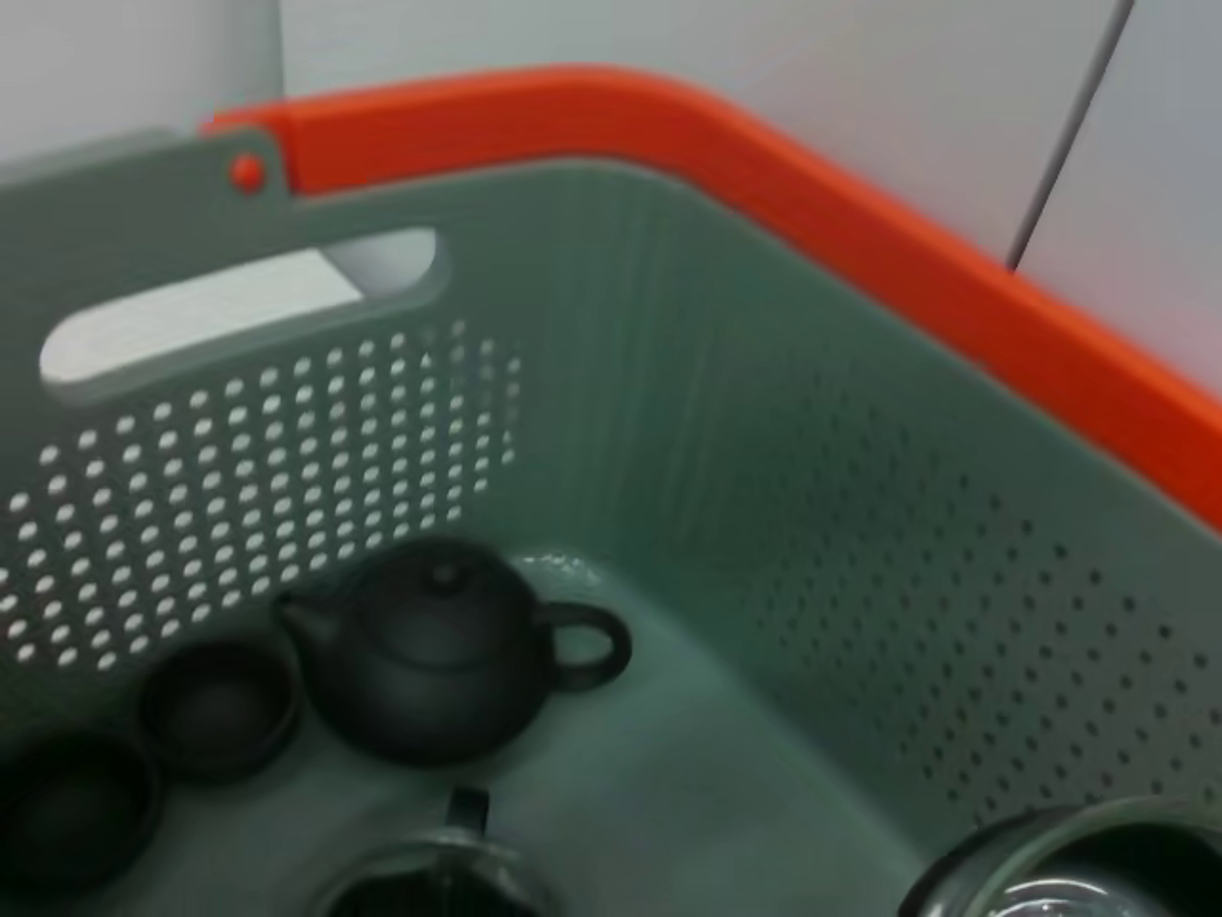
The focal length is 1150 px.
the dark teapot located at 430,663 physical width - 7.6 cm
